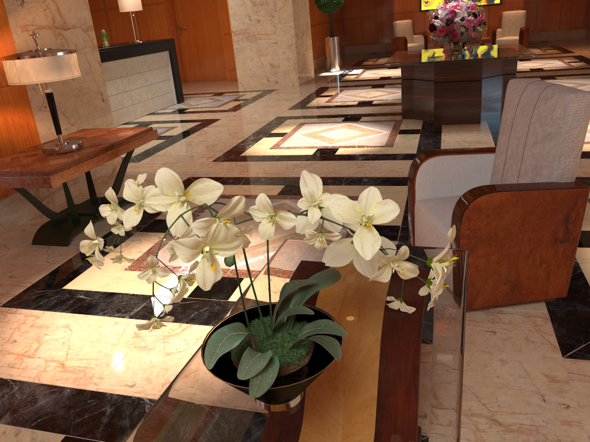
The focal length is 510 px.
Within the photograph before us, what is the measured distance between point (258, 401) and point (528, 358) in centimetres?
131

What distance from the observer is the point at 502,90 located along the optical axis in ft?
19.8

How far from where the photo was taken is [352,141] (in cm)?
559

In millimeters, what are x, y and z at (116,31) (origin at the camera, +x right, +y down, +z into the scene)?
(-4324, -4095, 12341)

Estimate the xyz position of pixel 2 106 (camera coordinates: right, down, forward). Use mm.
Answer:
(-2174, -699, 3796)

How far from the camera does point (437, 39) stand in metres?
6.25

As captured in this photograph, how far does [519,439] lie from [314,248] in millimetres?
952

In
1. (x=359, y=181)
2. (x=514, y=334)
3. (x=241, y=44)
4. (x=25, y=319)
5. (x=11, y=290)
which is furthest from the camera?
(x=241, y=44)

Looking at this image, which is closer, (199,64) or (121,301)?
(121,301)

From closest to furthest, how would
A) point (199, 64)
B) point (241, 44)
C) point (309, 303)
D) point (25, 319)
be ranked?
point (309, 303)
point (25, 319)
point (241, 44)
point (199, 64)

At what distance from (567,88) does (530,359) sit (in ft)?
3.79

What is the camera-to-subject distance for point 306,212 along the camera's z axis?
1.04 metres

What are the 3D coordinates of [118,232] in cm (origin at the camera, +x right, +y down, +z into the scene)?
(-38, 7, 110)

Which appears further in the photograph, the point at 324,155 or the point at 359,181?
the point at 324,155

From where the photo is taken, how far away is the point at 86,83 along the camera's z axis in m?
4.74

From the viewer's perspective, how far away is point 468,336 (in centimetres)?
220

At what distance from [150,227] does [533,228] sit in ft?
8.46

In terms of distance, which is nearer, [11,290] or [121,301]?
[121,301]

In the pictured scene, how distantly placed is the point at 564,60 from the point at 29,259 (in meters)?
10.5

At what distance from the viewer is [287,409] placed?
121 centimetres

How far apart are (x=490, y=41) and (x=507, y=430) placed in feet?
33.6

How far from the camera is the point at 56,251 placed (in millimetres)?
3459

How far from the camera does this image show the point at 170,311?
8.54ft
